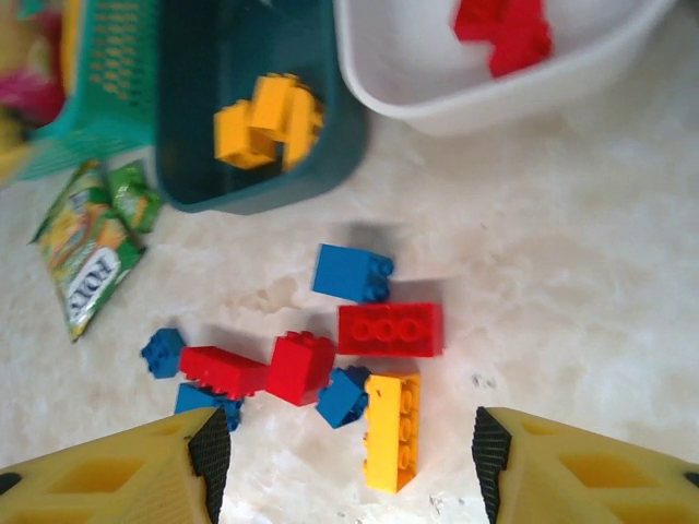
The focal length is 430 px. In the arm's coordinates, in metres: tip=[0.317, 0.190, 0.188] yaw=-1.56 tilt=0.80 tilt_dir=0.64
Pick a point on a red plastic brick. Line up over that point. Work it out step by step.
Red plastic brick: at (375, 330)
Where the gripper would land: (512, 374)
Error right in the image ≈ -0.075 m
Error up in the image ≈ 0.026 m
Image right, in the arm's axes = (cos(yaw), sin(yaw)) = (cos(-1.56), sin(-1.56)) = (0.011, -1.000)
Image up, in the arm's axes = (-sin(yaw), cos(yaw)) = (1.000, 0.011)
Move = error right · image right + error up · image up = -0.075 · (0.011, -1.000) + 0.026 · (1.000, 0.011) = (0.025, 0.075) m
Goal = tip + move = (0.317, 0.190) + (0.025, 0.075) = (0.342, 0.265) m
Length of the move = √(0.025² + 0.075²) = 0.079 m
Lined up before the move (within 0.02 m)? 0.079 ≥ 0.02, so no
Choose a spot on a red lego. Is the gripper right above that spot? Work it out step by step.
Red lego: at (304, 357)
Where the gripper would land: (512, 374)
Error right in the image ≈ -0.121 m
Error up in the image ≈ 0.009 m
Image right, in the arm's axes = (cos(yaw), sin(yaw)) = (cos(-1.56), sin(-1.56)) = (0.011, -1.000)
Image up, in the arm's axes = (-sin(yaw), cos(yaw)) = (1.000, 0.011)
Move = error right · image right + error up · image up = -0.121 · (0.011, -1.000) + 0.009 · (1.000, 0.011) = (0.008, 0.121) m
Goal = tip + move = (0.317, 0.190) + (0.008, 0.121) = (0.325, 0.311) m
Length of the move = √(0.008² + 0.121²) = 0.121 m
Lined up (within 0.02 m)? 0.121 ≥ 0.02, so no
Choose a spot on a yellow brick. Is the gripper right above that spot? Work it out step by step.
Yellow brick: at (391, 436)
Where the gripper would land: (512, 374)
Error right in the image ≈ -0.060 m
Error up in the image ≈ -0.033 m
Image right, in the arm's axes = (cos(yaw), sin(yaw)) = (cos(-1.56), sin(-1.56)) = (0.011, -1.000)
Image up, in the arm's axes = (-sin(yaw), cos(yaw)) = (1.000, 0.011)
Move = error right · image right + error up · image up = -0.060 · (0.011, -1.000) + (-0.033) · (1.000, 0.011) = (-0.034, 0.060) m
Goal = tip + move = (0.317, 0.190) + (-0.034, 0.060) = (0.283, 0.250) m
Length of the move = √((-0.034)² + 0.060²) = 0.069 m
Lined up (within 0.02 m)? 0.069 ≥ 0.02, so no
